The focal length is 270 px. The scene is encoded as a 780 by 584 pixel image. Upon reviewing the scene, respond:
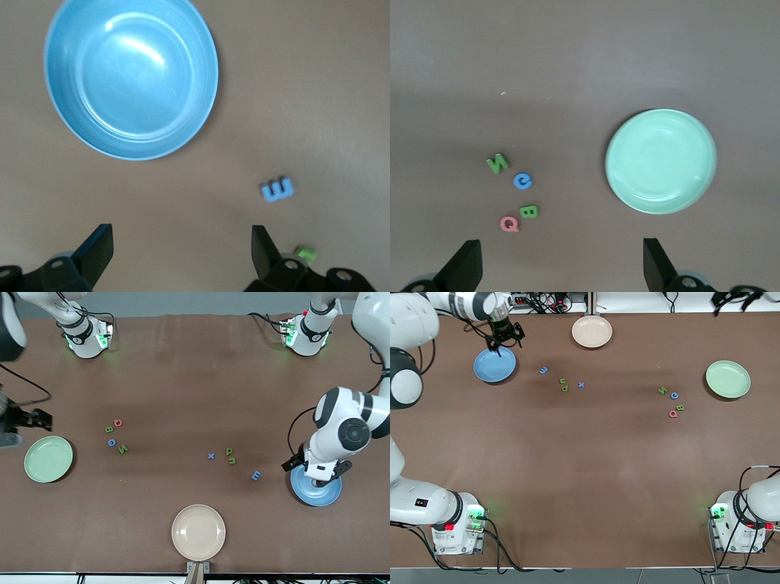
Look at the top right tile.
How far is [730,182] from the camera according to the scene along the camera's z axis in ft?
1.772

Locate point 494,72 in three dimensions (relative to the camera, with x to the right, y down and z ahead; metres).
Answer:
(-0.161, -0.131, 0.483)

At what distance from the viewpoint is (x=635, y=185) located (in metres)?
0.530

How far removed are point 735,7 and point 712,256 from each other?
484 mm

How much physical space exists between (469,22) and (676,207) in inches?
19.80

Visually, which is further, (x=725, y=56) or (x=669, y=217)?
(x=669, y=217)

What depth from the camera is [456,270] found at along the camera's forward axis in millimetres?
117

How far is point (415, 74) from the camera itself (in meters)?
0.479

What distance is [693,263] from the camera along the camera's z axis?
57.2cm

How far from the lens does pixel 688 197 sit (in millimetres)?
524

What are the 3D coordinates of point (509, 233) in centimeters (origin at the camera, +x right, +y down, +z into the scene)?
(-15.0, 17.4, 54.5)

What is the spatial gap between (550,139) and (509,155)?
0.279 ft

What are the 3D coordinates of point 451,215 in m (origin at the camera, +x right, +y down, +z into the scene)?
(-0.264, 0.137, 0.534)

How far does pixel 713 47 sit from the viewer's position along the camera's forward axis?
48.8 centimetres

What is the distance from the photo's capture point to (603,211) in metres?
0.543

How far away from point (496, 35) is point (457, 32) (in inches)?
2.66

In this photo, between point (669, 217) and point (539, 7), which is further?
point (669, 217)

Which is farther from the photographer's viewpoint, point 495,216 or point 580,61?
point 495,216

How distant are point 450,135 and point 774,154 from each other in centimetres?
61.7

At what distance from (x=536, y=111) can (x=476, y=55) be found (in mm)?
144

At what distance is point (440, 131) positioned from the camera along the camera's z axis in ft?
1.641
